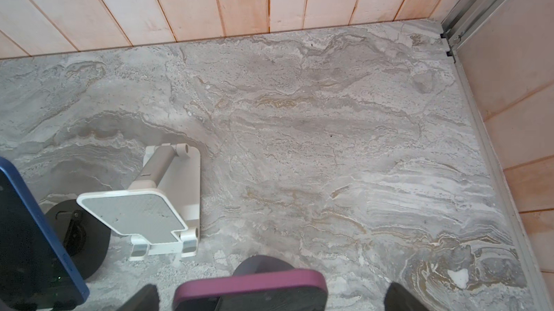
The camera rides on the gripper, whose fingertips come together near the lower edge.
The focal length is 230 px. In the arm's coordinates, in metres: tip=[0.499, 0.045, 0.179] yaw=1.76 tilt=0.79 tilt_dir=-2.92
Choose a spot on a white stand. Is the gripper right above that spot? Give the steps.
White stand: at (153, 211)
Spot straight below the gripper: (268, 293)
Offset right in the image ~ -0.096 m
Offset up in the image ~ 0.043 m
Image right, in the arm's axes = (cos(yaw), sin(yaw)) = (cos(1.76), sin(1.76)) = (-0.188, 0.982)
Image up, in the arm's axes = (-sin(yaw), cos(yaw)) = (-0.982, -0.188)
Move = offset right * image right + offset up * image up = -0.096 * (-0.188, 0.982) + 0.043 * (-0.982, -0.188) = (-0.024, -0.102) m
New position = tip + move = (0.499, 0.045) + (-0.024, -0.102) = (0.475, -0.057) m
Length of the move = sqrt((-0.024)**2 + (-0.102)**2) = 0.105 m
Lined up (within 0.02 m)? 0.105 >= 0.02, so no
